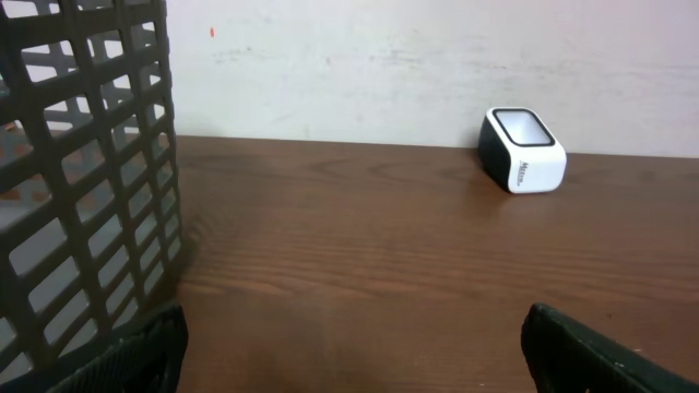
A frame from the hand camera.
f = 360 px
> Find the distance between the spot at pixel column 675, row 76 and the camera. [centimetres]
The depth is 55.8 centimetres.
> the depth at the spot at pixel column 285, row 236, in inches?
Roughly 14.9 inches from the viewpoint.
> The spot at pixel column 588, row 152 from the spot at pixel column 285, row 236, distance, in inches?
That's roughly 22.3 inches.
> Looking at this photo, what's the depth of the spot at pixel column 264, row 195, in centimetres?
That's 44.1 centimetres.
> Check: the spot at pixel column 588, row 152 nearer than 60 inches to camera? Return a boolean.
true
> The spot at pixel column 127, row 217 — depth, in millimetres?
Maybe 208 millimetres.
